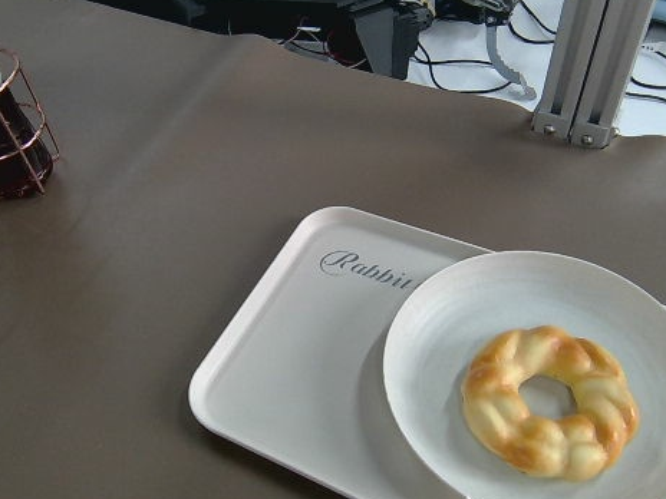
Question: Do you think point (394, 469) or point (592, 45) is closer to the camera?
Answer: Point (394, 469) is closer to the camera.

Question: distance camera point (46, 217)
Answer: About 58.7 cm from the camera.

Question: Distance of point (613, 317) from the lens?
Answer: Maybe 47.3 cm.

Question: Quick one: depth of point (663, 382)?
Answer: Depth: 44.1 cm.

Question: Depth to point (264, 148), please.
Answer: About 63.1 cm.

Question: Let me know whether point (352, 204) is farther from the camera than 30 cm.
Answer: yep

